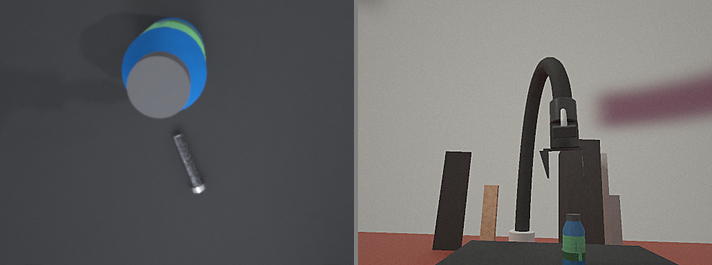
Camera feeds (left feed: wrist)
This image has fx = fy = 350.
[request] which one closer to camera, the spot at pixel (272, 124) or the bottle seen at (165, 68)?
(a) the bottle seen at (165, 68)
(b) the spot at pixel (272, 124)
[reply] (a) the bottle seen at (165, 68)
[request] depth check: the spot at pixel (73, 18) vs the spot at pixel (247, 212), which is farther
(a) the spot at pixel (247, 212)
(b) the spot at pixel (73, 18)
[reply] (a) the spot at pixel (247, 212)
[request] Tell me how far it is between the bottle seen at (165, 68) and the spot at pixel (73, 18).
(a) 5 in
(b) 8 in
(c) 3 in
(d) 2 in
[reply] (a) 5 in
